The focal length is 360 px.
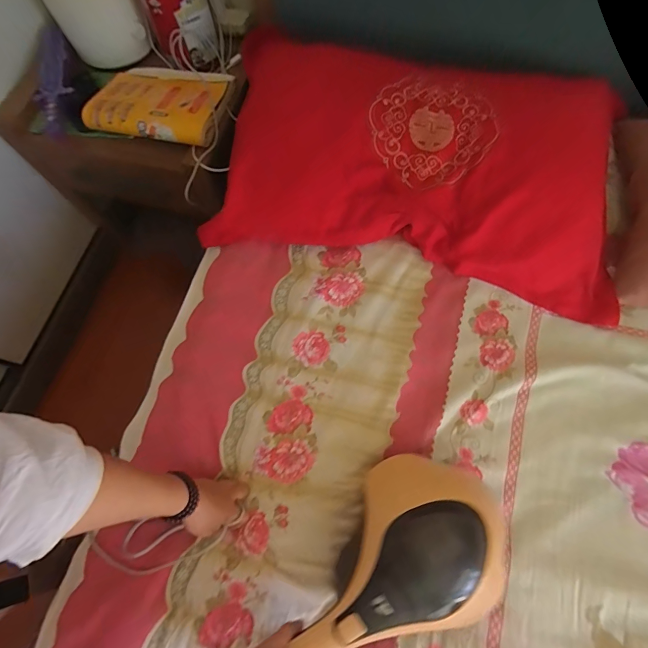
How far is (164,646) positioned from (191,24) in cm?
105.3

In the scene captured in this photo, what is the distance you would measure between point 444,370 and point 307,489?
0.280 metres

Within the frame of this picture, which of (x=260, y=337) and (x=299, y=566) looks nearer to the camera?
(x=299, y=566)

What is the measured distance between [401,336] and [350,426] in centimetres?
16.9

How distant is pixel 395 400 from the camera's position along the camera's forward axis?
0.559m

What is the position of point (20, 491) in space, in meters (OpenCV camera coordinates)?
(-0.218, 0.121, 0.257)

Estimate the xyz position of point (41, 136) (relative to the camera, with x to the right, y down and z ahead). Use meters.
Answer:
(-0.582, -0.387, 0.737)

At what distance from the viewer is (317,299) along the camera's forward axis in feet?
2.021

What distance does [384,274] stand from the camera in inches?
24.98

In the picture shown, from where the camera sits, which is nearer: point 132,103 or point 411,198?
point 411,198

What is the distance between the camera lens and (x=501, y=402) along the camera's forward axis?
55.6 cm

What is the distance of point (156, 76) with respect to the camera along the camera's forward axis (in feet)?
2.465

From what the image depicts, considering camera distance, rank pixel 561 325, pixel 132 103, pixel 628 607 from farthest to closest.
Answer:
pixel 132 103 → pixel 561 325 → pixel 628 607

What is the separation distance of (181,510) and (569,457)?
0.544 m

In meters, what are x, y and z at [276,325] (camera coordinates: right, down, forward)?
(-0.081, 0.003, 0.607)

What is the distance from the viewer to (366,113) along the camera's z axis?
1.992 ft

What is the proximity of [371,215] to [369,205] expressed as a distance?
1.7 cm

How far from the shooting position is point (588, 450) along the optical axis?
1.745 feet

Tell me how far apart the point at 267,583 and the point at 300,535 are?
71 mm

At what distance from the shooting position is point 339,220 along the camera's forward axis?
62.7 cm

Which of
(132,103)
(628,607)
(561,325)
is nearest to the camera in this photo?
(628,607)

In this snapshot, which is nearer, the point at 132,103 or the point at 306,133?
the point at 306,133

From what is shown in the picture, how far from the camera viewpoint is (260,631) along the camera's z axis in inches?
18.39
